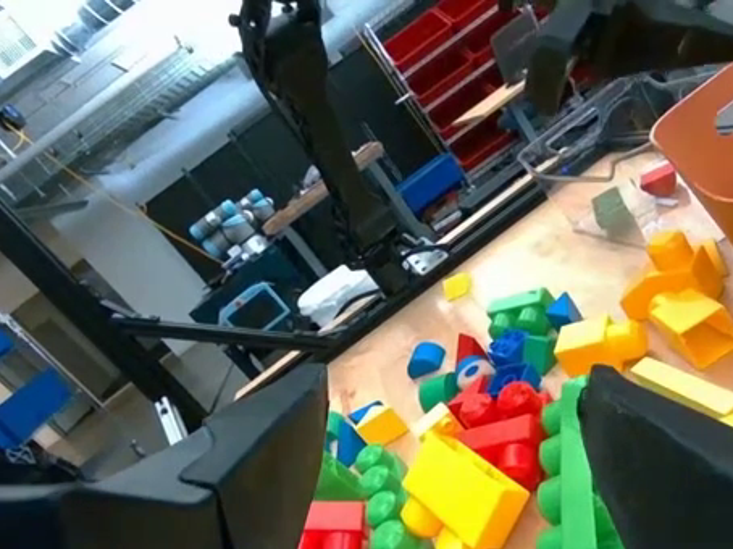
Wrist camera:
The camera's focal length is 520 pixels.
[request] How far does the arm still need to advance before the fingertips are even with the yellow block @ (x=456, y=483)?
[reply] 15.3 cm.
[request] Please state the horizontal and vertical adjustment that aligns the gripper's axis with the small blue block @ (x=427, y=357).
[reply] Right by 0.6 cm, down by 19.8 cm.
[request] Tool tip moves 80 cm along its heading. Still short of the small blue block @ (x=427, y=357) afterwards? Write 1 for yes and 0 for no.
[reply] 0
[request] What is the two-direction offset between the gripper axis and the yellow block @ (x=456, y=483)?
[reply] Right by 1.6 cm, down by 15.7 cm.
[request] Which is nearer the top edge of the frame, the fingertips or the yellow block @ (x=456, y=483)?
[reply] The fingertips.
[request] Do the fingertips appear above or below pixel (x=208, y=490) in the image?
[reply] Above.
